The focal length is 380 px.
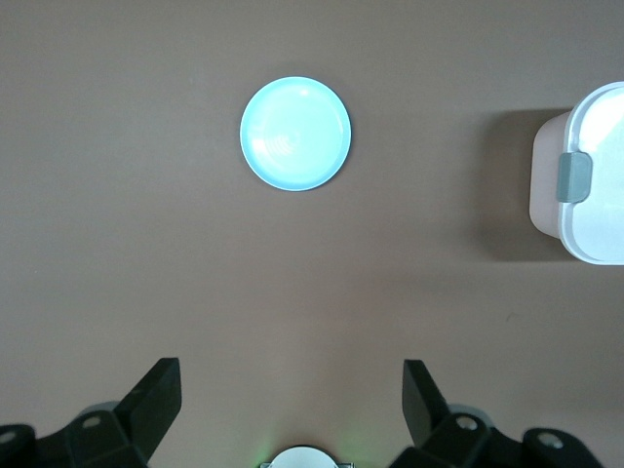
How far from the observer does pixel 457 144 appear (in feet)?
2.098

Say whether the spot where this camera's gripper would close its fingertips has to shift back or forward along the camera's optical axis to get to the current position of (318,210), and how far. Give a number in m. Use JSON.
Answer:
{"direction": "forward", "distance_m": 0.503}

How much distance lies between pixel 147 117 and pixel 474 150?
1.853 ft

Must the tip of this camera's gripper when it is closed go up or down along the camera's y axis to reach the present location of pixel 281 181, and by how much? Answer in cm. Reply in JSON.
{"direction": "up", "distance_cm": 15.9}

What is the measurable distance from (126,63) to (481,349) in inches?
31.87

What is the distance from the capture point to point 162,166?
666 millimetres

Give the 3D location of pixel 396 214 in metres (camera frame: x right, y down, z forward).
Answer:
(0.143, -0.041, 0.663)

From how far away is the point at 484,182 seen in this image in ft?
2.125

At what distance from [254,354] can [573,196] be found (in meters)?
0.577

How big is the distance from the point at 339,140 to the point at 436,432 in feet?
1.878

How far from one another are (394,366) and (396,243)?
0.235 meters

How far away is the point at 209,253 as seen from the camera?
689mm

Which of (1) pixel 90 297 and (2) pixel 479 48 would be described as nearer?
(2) pixel 479 48

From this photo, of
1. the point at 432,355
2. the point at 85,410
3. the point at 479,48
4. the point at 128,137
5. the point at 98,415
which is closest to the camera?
the point at 98,415

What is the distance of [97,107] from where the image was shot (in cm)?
65.3

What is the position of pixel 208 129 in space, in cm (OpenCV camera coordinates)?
(-18.5, -18.8, 65.2)

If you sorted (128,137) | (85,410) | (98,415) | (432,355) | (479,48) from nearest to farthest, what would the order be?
1. (98,415)
2. (479,48)
3. (128,137)
4. (432,355)
5. (85,410)

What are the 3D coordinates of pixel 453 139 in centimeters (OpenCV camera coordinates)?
(23.5, -16.7, 63.8)

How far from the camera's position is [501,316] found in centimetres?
68.6

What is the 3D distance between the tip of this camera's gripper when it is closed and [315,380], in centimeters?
59.6

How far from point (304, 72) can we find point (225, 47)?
0.139 m

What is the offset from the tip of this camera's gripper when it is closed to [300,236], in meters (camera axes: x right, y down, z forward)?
(-0.015, -0.065, 0.512)

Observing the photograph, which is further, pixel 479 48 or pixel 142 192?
pixel 142 192

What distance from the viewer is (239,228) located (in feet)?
2.226

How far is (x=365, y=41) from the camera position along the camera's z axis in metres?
0.618

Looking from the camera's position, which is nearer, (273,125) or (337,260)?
(273,125)

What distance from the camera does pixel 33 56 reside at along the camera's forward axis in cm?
64.3
